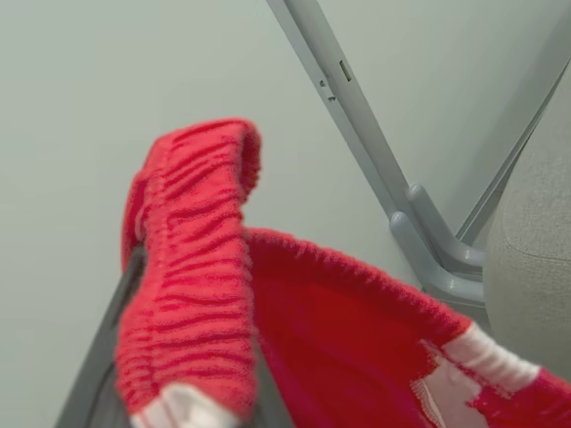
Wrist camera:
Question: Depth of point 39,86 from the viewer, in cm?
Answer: 43.1

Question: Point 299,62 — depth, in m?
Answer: 0.673

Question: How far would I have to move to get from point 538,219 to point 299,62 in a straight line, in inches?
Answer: 13.3

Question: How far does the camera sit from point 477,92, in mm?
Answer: 942

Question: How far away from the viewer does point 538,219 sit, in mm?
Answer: 594

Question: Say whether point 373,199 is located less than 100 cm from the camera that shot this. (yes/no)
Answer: yes

